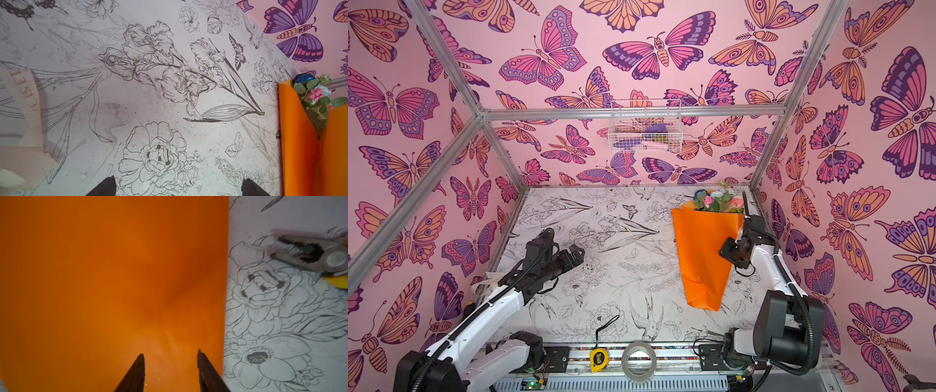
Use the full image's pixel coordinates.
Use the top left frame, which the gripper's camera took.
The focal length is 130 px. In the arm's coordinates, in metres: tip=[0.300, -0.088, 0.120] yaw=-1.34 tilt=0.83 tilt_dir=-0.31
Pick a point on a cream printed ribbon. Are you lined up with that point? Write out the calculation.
Cream printed ribbon: at (24, 92)
Going straight down, the gripper lands at: (138, 165)
Error right in the picture: about -0.129 m
Error up in the picture: about 0.081 m
Picture right, in the arm's axes = (cos(yaw), sin(yaw)) = (cos(-1.34), sin(-1.34)) = (0.229, -0.973)
Picture up, in the arm's axes = (-sin(yaw), cos(yaw)) = (0.973, 0.229)
Move = error right * picture right + error up * picture up = -0.129 * (0.229, -0.973) + 0.081 * (0.973, 0.229) = (0.049, 0.144) m
New position = tip + move = (0.300, -0.088) + (0.049, 0.144) = (0.349, 0.056) m
Distance to move = sqrt(0.049^2 + 0.144^2) = 0.152 m
Lined up (within 0.02 m)? 0.152 >= 0.02, so no
